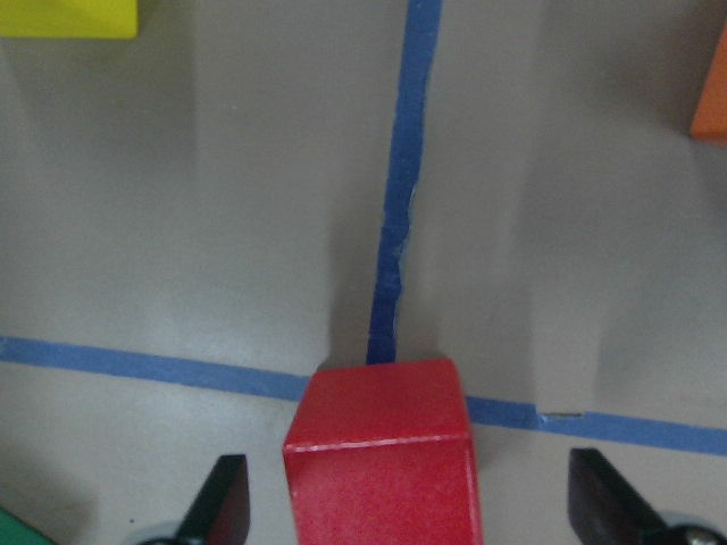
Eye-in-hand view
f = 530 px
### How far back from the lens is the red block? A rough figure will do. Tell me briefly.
The red block sits about 13cm away.

